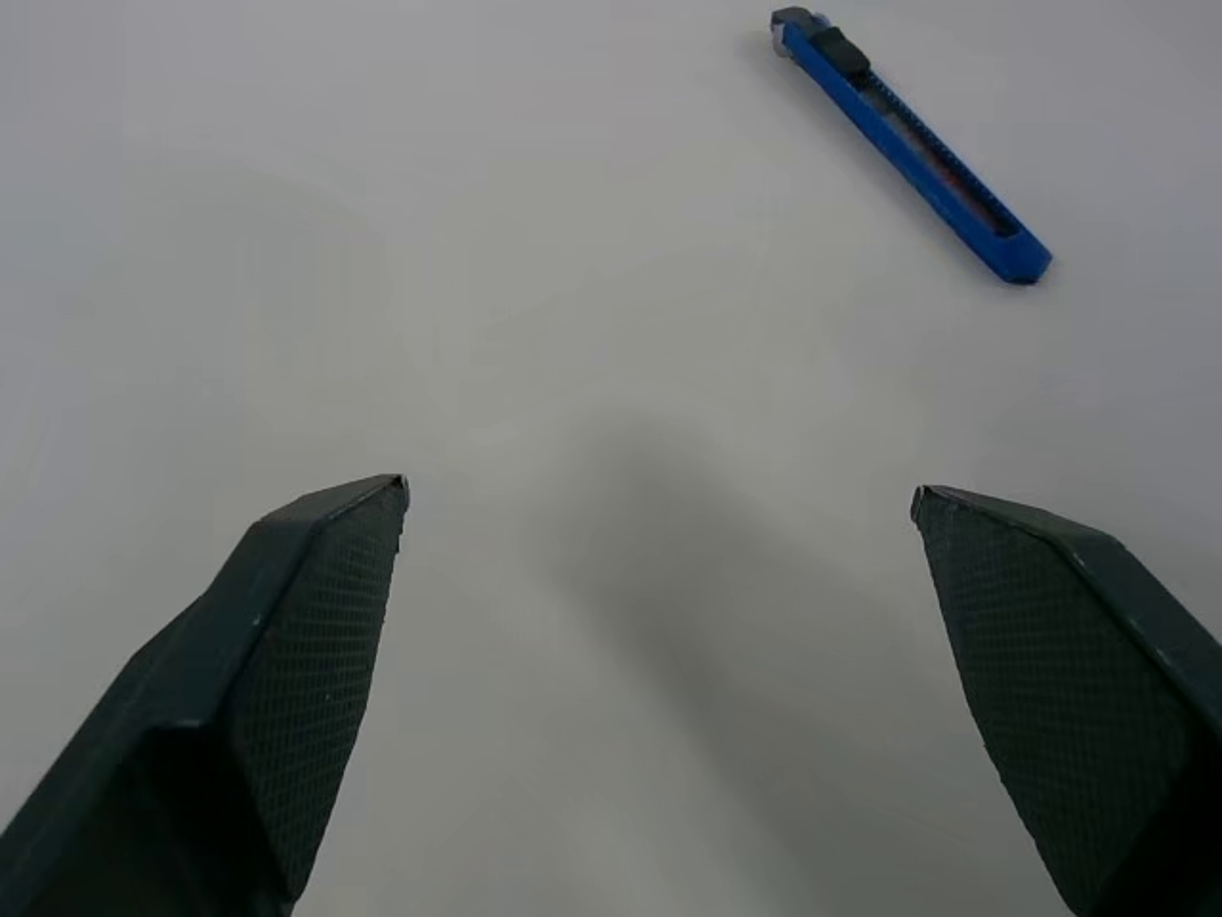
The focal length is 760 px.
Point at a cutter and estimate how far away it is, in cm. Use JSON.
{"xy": [911, 142], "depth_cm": 18.2}
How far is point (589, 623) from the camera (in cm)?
12.9
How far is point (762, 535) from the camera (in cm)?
13.5
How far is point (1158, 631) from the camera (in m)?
0.061
